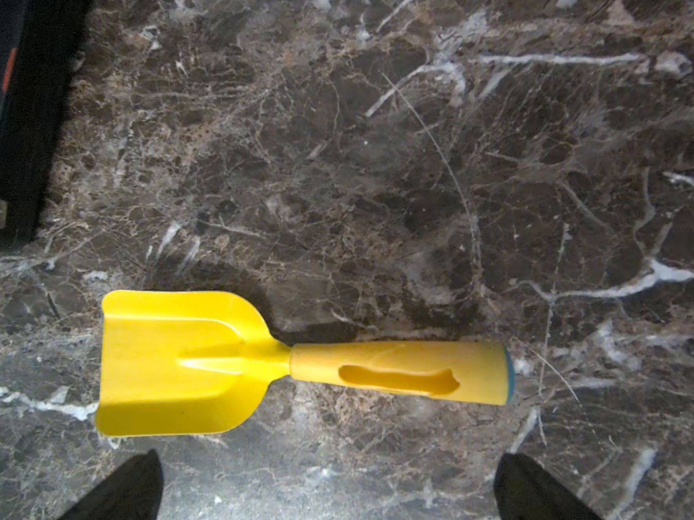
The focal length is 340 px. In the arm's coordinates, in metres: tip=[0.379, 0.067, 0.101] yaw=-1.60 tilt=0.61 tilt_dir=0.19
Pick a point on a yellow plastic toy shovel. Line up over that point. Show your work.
Yellow plastic toy shovel: at (194, 357)
Spot straight below the gripper: (352, 396)
Gap right in the image ≈ -0.085 m
Gap up in the image ≈ 0.019 m
Image right, in the arm's axes = (cos(yaw), sin(yaw)) = (cos(-1.60), sin(-1.60)) = (-0.029, -1.000)
Image up, in the arm's axes = (-sin(yaw), cos(yaw)) = (1.000, -0.029)
Move = gap right × image right + gap up × image up = -0.085 × (-0.029, -1.000) + 0.019 × (1.000, -0.029) = (0.021, 0.084) m
Target = tip + move = (0.379, 0.067) + (0.021, 0.084) = (0.400, 0.151) m
Length of the move = √(0.021² + 0.084²) = 0.087 m
Lined up to begin with (within 0.02 m)? 0.087 ≥ 0.02, so no
